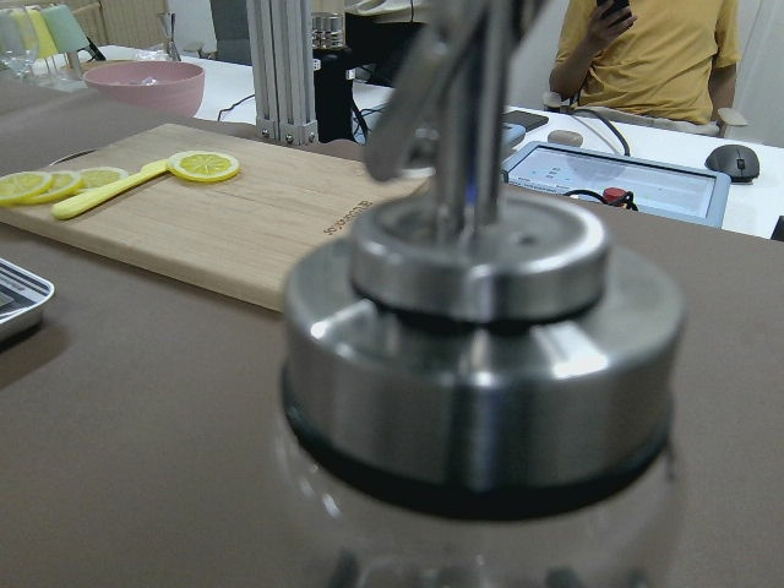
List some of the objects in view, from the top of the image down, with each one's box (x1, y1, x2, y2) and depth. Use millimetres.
1. clear drinking glass: [0, 5, 39, 80], 1059 mm
2. pink bowl: [83, 61, 205, 116], 924 mm
3. wooden cutting board: [0, 125, 420, 310], 429 mm
4. tablet screen device: [502, 142, 730, 227], 747 mm
5. black computer mouse: [706, 145, 760, 183], 878 mm
6. lemon slice: [168, 151, 240, 183], 518 mm
7. yellow spatula: [51, 159, 168, 219], 442 mm
8. lemon slice: [80, 167, 129, 190], 502 mm
9. lemon slice: [20, 170, 83, 205], 481 mm
10. lemon slice: [0, 172, 54, 206], 471 mm

